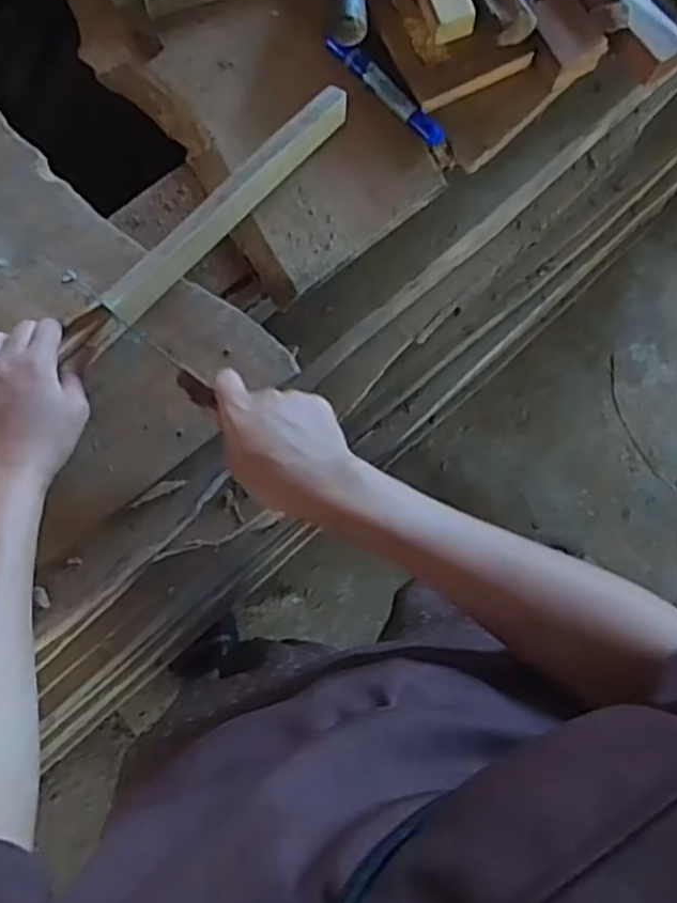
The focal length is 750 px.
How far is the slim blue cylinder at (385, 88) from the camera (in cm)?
64.1
